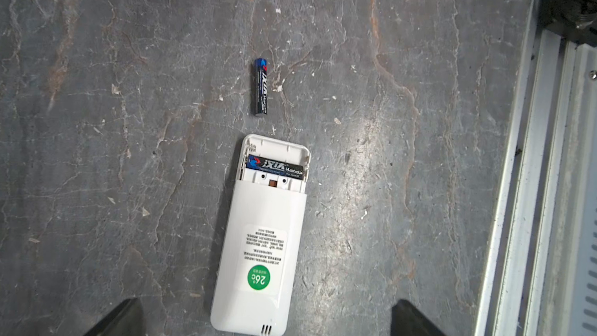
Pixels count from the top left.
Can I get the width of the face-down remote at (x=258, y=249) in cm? About 5.4cm, judging by the image.
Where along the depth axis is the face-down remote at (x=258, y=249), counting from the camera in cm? 18.3cm.
